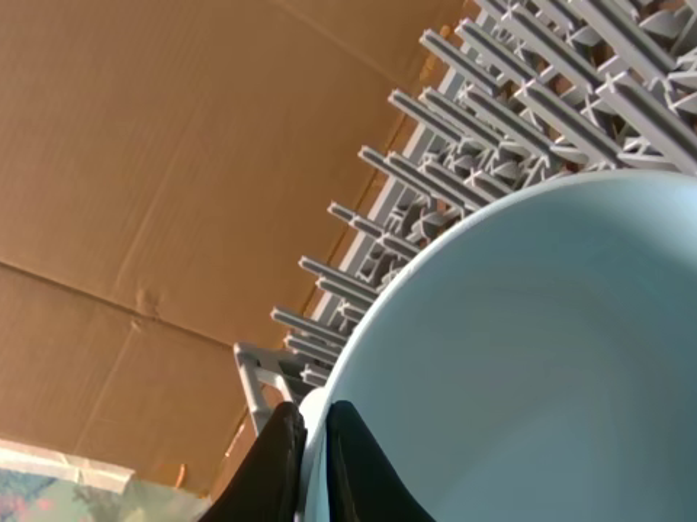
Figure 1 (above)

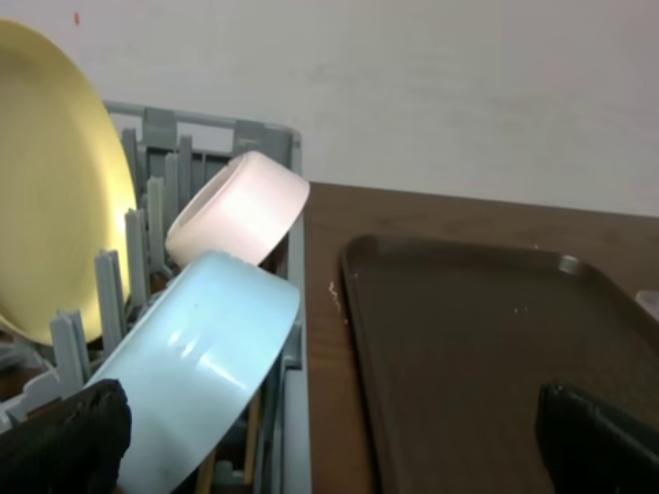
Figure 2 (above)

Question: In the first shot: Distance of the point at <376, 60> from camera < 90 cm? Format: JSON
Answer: {"value": true}

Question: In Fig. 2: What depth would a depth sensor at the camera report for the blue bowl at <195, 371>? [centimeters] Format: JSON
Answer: {"value_cm": 15.8}

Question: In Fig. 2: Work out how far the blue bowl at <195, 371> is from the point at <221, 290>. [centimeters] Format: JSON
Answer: {"value_cm": 3.5}

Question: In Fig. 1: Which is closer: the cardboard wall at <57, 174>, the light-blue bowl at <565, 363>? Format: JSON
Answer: {"value": "light-blue bowl"}

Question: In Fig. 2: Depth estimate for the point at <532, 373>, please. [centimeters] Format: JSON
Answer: {"value_cm": 35.0}

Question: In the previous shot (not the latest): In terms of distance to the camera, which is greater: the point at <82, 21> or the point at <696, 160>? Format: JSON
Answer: {"value": "point at <82, 21>"}

